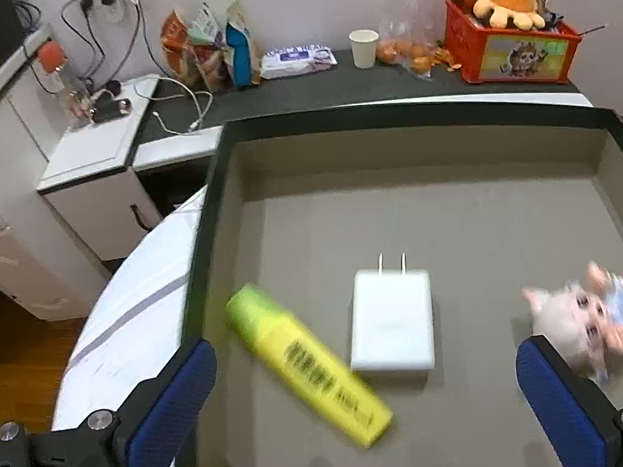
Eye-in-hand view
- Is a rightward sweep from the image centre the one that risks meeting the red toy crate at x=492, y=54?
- Yes.
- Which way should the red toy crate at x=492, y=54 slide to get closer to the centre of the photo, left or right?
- Left.
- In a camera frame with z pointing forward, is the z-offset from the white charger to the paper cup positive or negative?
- Positive.
